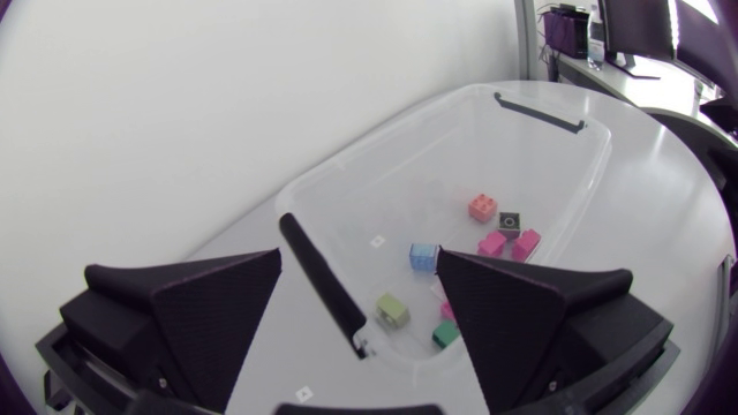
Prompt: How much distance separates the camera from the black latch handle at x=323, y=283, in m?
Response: 0.133 meters

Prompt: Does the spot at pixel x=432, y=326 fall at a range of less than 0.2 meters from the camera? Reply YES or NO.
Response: NO

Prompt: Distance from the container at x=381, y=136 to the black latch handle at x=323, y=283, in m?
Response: 0.160 meters

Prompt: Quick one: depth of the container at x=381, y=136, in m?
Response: 0.250 meters

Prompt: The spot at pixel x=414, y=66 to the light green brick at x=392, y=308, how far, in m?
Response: 0.642 meters

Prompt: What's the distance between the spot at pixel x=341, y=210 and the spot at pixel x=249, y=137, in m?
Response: 0.322 meters

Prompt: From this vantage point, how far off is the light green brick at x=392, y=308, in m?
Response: 0.253 meters

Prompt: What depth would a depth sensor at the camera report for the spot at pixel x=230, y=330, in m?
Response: 0.065 meters

